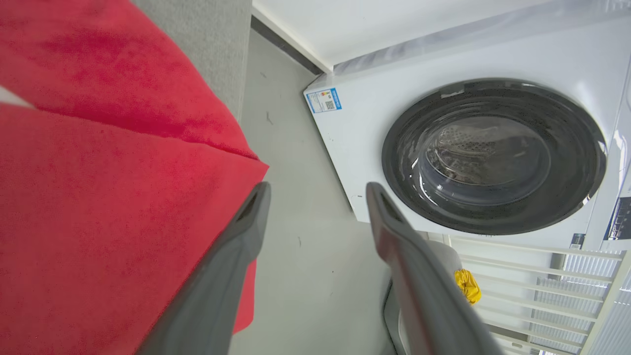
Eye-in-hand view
1. Looking at this photo, what's the depth of the point at column 81, row 250?
107 mm
2. Looking at this photo, what's the depth of the point at column 402, row 255?
74 mm
3. Looking at this photo, what's the depth of the point at column 93, row 125?
109 mm
